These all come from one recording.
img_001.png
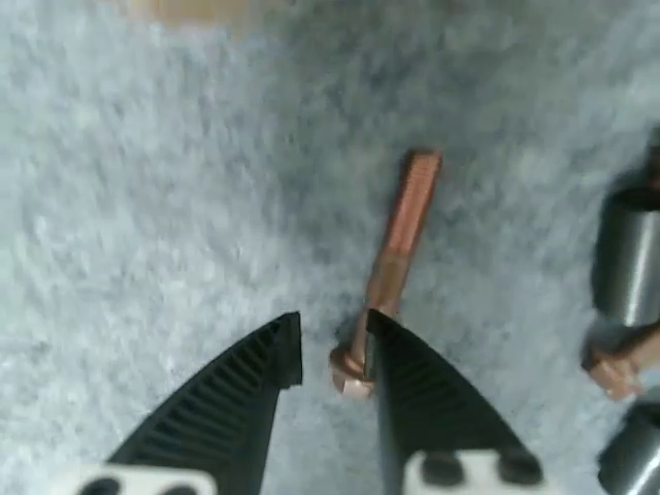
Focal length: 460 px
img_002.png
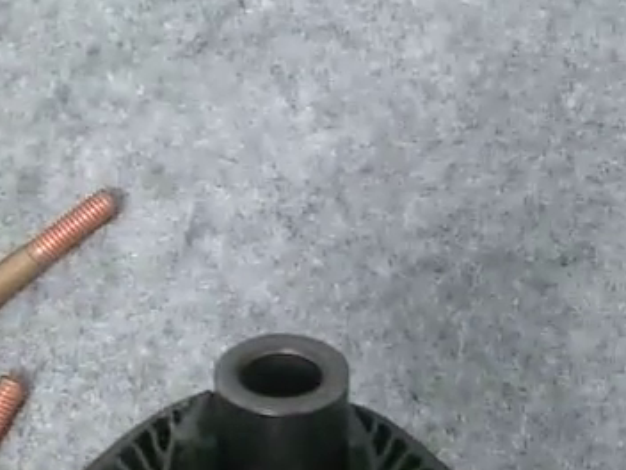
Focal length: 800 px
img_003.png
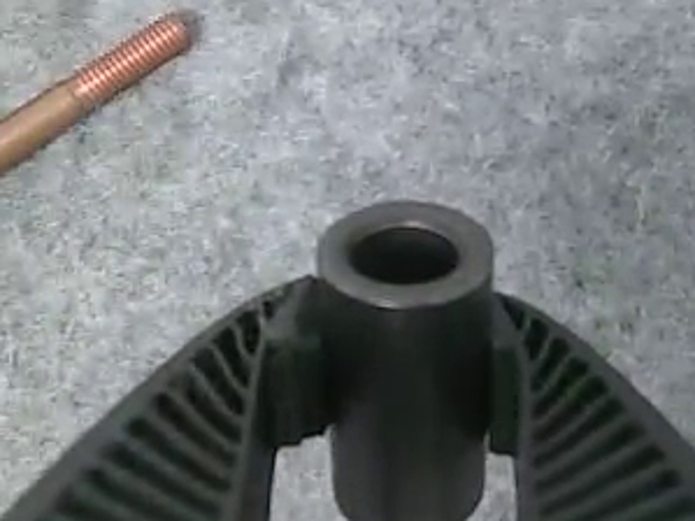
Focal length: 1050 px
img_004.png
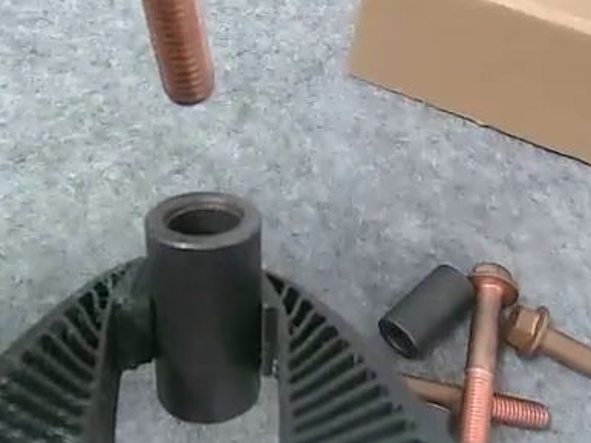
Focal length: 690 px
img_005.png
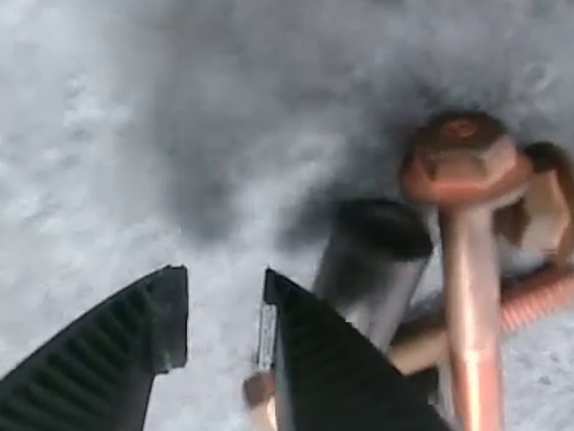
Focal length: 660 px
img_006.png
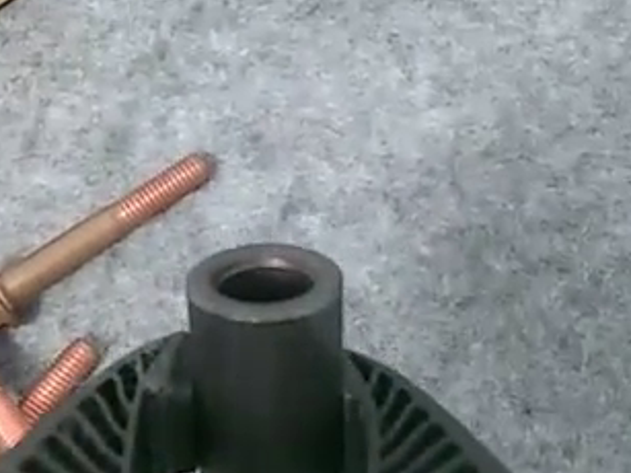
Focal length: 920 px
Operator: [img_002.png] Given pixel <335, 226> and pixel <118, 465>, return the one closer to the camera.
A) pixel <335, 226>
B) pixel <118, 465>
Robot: B
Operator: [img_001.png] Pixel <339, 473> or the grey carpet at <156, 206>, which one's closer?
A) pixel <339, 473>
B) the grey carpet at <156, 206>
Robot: B
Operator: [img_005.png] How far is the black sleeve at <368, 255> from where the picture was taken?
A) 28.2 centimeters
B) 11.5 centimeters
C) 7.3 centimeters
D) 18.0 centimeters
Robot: B
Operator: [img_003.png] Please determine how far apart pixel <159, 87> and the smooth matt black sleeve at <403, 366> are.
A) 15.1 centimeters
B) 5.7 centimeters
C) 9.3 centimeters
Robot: A
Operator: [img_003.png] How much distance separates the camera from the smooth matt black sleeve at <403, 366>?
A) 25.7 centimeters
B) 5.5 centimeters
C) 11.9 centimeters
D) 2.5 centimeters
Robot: C
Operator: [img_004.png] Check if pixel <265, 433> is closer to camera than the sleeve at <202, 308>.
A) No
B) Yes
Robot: A
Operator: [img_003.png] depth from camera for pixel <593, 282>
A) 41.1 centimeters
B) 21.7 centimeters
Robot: B
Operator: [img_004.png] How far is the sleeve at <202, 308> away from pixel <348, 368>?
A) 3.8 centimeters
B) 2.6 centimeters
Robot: B
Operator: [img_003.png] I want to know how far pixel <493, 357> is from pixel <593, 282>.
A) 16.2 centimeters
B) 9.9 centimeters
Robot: B
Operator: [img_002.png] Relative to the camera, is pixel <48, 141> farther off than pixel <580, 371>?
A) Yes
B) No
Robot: A
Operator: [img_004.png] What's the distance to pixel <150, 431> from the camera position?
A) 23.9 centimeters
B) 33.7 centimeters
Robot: A
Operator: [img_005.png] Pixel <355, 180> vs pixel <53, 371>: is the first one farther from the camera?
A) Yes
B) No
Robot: A
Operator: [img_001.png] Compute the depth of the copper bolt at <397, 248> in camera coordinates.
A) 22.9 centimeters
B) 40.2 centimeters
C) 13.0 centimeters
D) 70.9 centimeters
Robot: C
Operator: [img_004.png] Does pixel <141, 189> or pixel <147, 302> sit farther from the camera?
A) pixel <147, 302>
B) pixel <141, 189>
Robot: B
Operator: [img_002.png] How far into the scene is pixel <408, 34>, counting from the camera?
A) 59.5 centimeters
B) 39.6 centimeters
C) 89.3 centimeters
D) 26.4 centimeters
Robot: D
